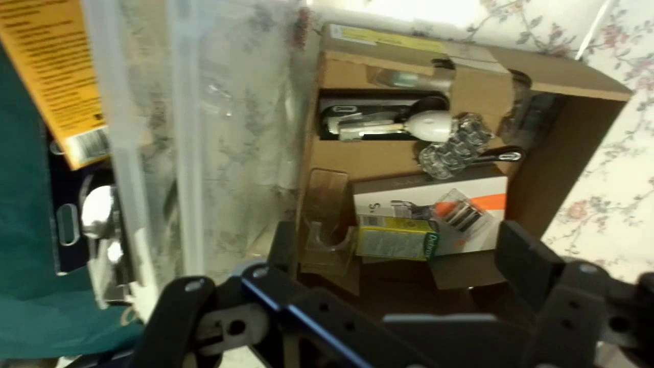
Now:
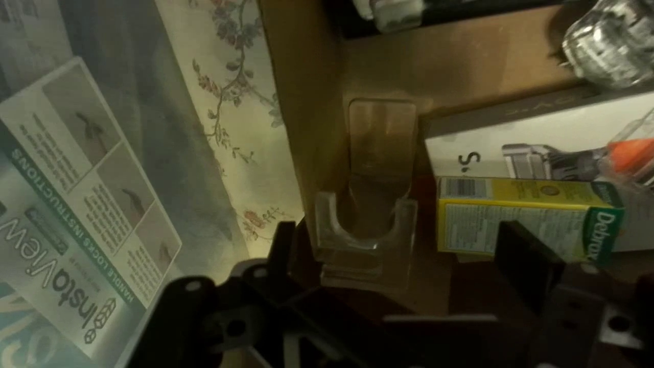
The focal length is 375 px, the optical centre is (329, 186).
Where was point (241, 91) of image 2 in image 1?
[248, 156]
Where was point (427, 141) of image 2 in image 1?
[354, 195]
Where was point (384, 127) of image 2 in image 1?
[329, 184]
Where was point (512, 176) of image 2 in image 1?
[394, 216]
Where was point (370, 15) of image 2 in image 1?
[336, 132]
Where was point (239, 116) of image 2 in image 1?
[241, 170]
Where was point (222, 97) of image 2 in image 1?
[234, 158]
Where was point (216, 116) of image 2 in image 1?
[225, 169]
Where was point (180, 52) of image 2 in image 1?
[214, 130]
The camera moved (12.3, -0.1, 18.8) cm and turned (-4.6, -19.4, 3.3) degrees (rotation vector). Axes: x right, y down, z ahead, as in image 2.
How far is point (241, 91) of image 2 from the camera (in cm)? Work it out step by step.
In image 1: (248, 156)
Lens distortion: small
Without the rotation = (248, 156) rotated by (4.6, 19.4, -3.3) degrees = (374, 127)
Shift in x = 374 - 241 = 133 px
Pixels from centre = 374 - 329 = 45 px
Depth = (focal length * move right - pixels from centre * move ahead) / shift = (375 * 12.3 - 45 * 18.8) / 133 = (4612.5 - 846) / 133 = 3766.5 / 133 = 28.3 cm
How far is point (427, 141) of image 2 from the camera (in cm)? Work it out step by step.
In image 1: (354, 195)
Lens distortion: small
Without the rotation = (354, 195) rotated by (4.6, 19.4, -3.3) degrees = (490, 159)
Shift in x = 490 - 427 = 63 px
Pixels from centre = 490 - 329 = 161 px
Depth = (focal length * move right - pixels from centre * move ahead) / shift = (375 * 12.3 - 161 * 18.8) / 63 = (4612.5 - 3026.8) / 63 = 1585.7 / 63 = 25.2 cm
